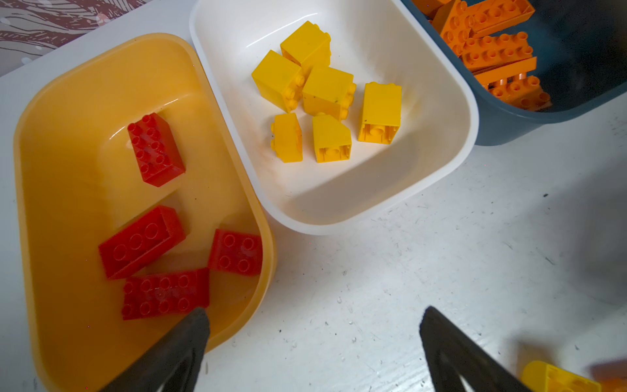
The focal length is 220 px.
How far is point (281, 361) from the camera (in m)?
0.180
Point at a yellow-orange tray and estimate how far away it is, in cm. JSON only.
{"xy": [68, 136], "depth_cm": 21.3}
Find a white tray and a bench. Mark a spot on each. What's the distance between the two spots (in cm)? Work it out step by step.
White tray: at (424, 136), depth ≈ 20.0 cm
Bench: at (441, 254), depth ≈ 18.9 cm
Offset in the image plane ≈ 9.8 cm
Depth offset = 20.0 − 18.9 = 1.1 cm
Straight-line distance = √(offset in the image plane² + depth offset²) = √(9.8² + 1.1²) = 9.9 cm
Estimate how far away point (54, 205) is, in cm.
17.9
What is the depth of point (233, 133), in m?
0.159
